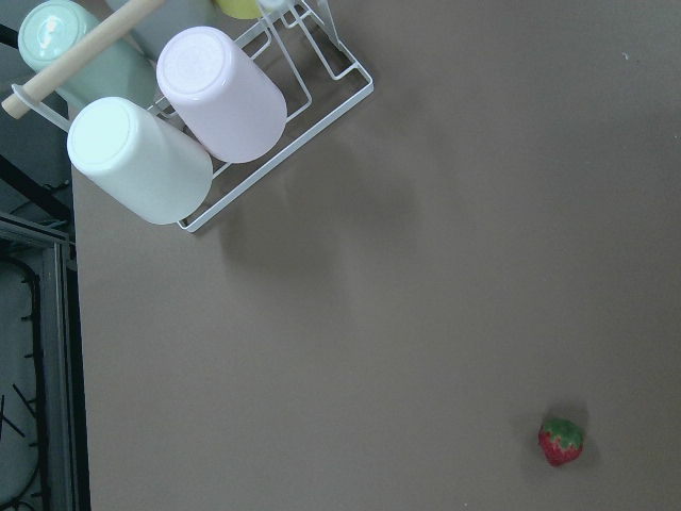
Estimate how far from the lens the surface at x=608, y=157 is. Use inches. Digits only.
17.4
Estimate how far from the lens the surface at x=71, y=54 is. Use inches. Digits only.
13.1
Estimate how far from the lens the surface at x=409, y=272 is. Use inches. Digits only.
17.5
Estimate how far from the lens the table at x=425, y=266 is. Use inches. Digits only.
17.5
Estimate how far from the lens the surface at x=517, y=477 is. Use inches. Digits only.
15.7
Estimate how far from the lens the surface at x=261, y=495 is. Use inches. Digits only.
16.5
